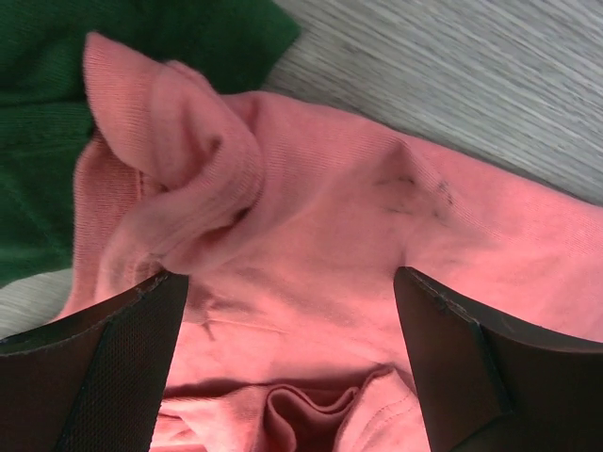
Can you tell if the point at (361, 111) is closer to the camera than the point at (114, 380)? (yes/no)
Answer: No
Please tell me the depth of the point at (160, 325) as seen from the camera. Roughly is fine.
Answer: 5 inches
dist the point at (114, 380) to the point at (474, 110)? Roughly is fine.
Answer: 5 inches
